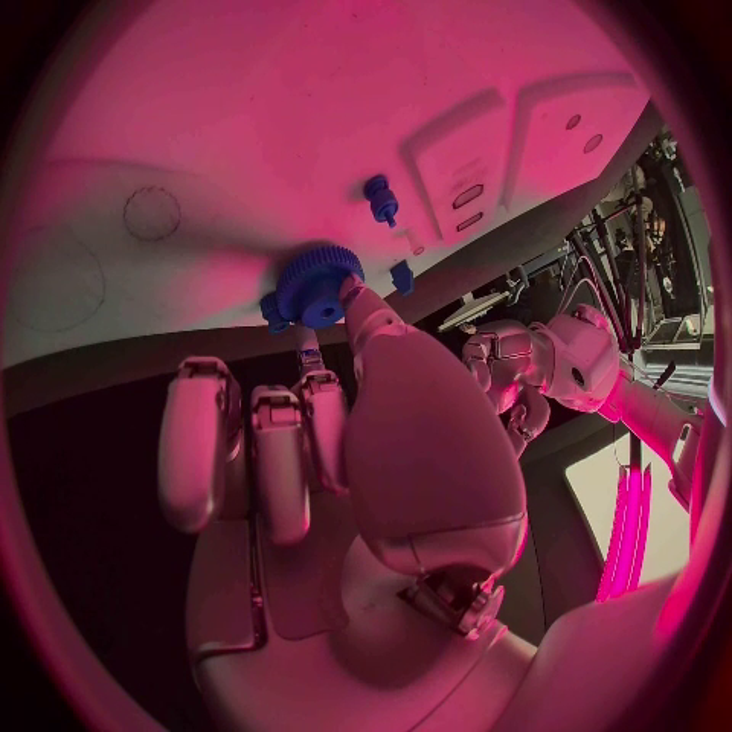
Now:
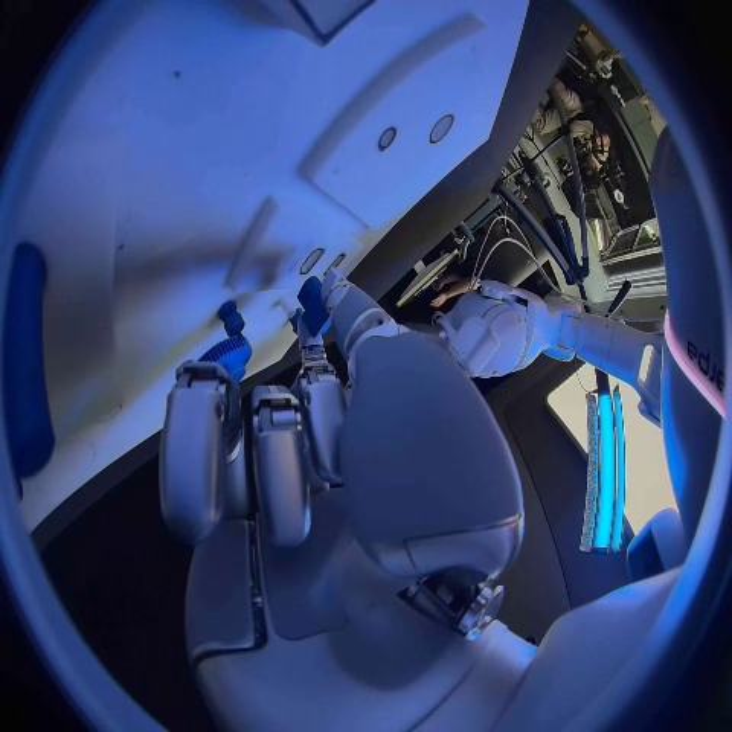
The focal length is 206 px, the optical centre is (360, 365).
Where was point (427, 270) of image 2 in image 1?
[474, 304]
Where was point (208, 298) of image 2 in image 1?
[381, 147]
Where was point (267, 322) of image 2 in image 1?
[379, 256]
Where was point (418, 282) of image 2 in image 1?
[463, 313]
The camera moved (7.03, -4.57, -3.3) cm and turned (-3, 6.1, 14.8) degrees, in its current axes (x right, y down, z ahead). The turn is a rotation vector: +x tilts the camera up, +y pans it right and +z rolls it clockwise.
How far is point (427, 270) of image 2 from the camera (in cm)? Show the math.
In image 1: (474, 304)
Lens distortion: too large to triangulate
Depth by eye ≈ 140.2 cm
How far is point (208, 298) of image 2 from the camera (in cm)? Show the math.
In image 1: (381, 147)
Lens distortion: too large to triangulate
Depth by eye ≈ 9.7 cm
